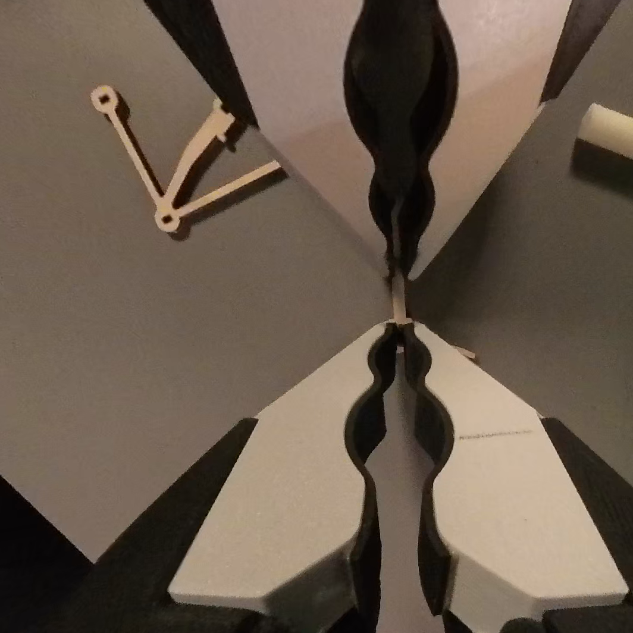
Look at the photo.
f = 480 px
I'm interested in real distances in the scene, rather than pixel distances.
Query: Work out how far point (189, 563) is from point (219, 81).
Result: 8.2 cm or so.
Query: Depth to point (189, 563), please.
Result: 6.9 cm, roughly.
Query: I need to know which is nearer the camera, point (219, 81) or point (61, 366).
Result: point (219, 81)
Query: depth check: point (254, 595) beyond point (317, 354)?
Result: no
